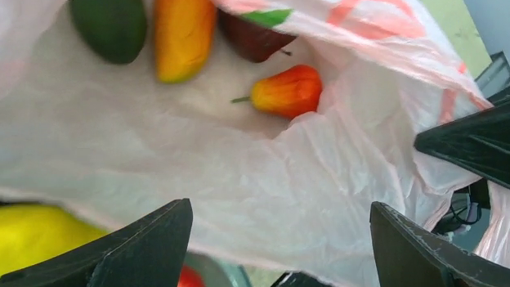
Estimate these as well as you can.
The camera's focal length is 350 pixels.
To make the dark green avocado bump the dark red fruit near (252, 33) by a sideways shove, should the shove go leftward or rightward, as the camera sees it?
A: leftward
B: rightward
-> B
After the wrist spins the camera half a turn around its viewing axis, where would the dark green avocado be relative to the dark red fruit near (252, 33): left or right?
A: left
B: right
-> B
